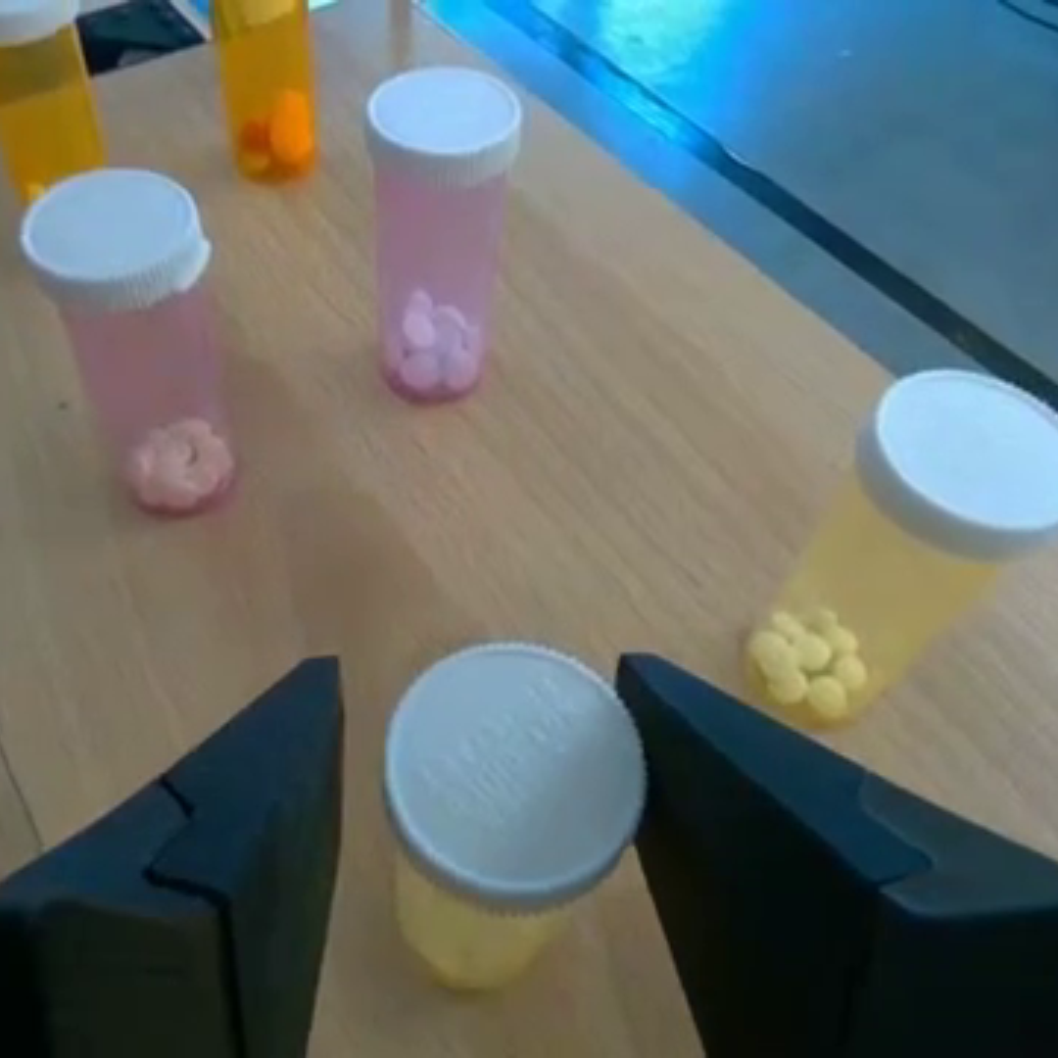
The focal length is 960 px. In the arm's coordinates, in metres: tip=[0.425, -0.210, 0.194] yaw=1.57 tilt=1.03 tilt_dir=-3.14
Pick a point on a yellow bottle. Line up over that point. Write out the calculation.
Yellow bottle: pixel (509, 809)
Going straight down, the gripper lands at: (496, 691)
Error right in the picture ≈ 0.000 m
Error up in the picture ≈ -0.019 m
Picture right, in the arm's axes = (cos(yaw), sin(yaw)) = (cos(1.57), sin(1.57)) = (0.001, 1.000)
Picture up, in the arm's axes = (-sin(yaw), cos(yaw)) = (-1.000, 0.001)
Move = error right × picture right + error up × picture up = 0.000 × (0.001, 1.000) + (-0.019) × (-1.000, 0.001) = (0.019, 0.000) m
Goal = tip + move = (0.425, -0.210) + (0.019, 0.000) = (0.444, -0.210) m
Length of the move = √(0.019² + 0.000²) = 0.019 m
Lined up before moving (within 0.02 m)? 0.019 < 0.02, so yes
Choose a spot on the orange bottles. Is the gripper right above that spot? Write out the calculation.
Orange bottles: pixel (45, 95)
Going straight down, the gripper lands at: (496, 691)
Error right in the picture ≈ -0.086 m
Error up in the picture ≈ 0.142 m
Picture right, in the arm's axes = (cos(yaw), sin(yaw)) = (cos(1.57), sin(1.57)) = (0.001, 1.000)
Picture up, in the arm's axes = (-sin(yaw), cos(yaw)) = (-1.000, 0.001)
Move = error right × picture right + error up × picture up = -0.086 × (0.001, 1.000) + 0.142 × (-1.000, 0.001) = (-0.142, -0.086) m
Goal = tip + move = (0.425, -0.210) + (-0.142, -0.086) = (0.283, -0.296) m
Length of the move = √((-0.142)² + (-0.086)²) = 0.166 m
Lined up (within 0.02 m)? 0.166 ≥ 0.02, so no
